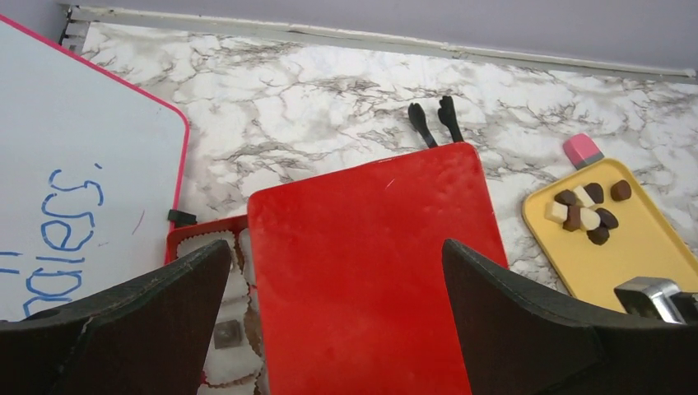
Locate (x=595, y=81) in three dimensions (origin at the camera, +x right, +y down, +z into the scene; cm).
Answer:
(45.0, -22.2, 65.2)

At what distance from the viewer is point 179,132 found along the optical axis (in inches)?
17.44

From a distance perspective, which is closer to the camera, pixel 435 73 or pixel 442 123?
pixel 442 123

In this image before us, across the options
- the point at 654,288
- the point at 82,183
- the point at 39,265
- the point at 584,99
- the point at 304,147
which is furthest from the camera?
the point at 584,99

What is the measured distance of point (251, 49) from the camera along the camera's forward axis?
0.553m

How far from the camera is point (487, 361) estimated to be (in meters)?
0.101

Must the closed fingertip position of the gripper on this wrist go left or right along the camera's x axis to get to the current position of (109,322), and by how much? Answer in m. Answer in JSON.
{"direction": "left", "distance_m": 0.043}

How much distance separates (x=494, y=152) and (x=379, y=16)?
288 mm

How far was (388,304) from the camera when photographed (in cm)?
27.1

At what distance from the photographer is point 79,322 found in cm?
6.7

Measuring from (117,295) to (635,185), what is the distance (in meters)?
0.701

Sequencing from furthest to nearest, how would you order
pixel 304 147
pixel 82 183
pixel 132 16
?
pixel 132 16, pixel 304 147, pixel 82 183

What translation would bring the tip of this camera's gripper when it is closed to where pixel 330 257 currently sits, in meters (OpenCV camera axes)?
(-0.010, 0.025, 0.133)

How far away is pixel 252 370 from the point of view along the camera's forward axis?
1.264ft

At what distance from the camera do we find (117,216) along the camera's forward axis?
1.190 feet

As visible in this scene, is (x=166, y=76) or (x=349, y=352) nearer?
(x=349, y=352)

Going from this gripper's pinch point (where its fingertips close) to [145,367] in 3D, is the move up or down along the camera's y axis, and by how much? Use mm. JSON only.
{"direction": "down", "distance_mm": 22}

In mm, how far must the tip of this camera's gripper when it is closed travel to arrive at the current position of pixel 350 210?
137

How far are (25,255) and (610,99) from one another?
853 millimetres

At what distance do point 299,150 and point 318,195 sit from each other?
0.749 feet

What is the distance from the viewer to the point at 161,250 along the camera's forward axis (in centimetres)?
39.8

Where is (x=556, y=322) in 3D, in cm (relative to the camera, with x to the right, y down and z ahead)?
(3.9, 2.3, 6.8)

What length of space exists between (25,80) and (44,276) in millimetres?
176

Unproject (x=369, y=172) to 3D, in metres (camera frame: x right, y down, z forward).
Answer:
(0.014, -0.024, 0.289)

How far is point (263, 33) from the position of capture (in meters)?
0.569

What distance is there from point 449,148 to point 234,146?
12.61 inches

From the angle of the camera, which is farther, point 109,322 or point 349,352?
point 349,352
